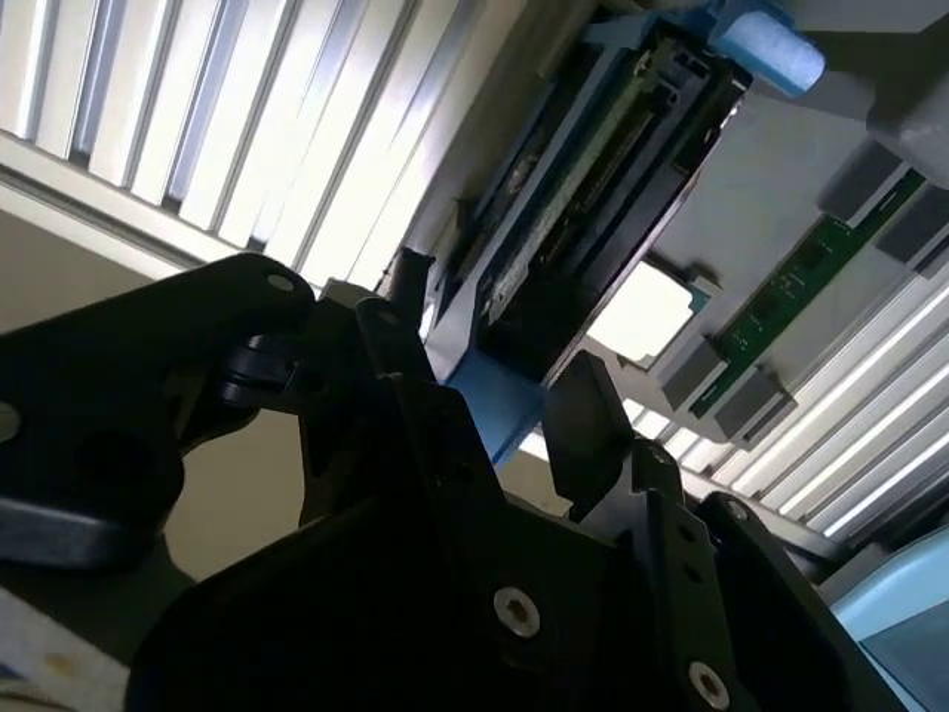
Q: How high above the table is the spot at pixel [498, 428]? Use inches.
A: 6 inches.
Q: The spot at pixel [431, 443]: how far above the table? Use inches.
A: 8 inches.
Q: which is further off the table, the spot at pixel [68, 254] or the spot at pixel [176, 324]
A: The spot at pixel [176, 324].
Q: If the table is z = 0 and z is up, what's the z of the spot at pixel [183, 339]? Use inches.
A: 8 inches.
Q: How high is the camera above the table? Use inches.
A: 10 inches.
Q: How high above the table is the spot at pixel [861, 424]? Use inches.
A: 0 inches.
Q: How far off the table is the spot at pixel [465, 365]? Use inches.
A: 6 inches.
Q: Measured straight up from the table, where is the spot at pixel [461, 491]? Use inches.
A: 8 inches.
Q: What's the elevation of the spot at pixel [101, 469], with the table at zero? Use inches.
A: 8 inches.
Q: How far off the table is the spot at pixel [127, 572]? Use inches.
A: 9 inches.
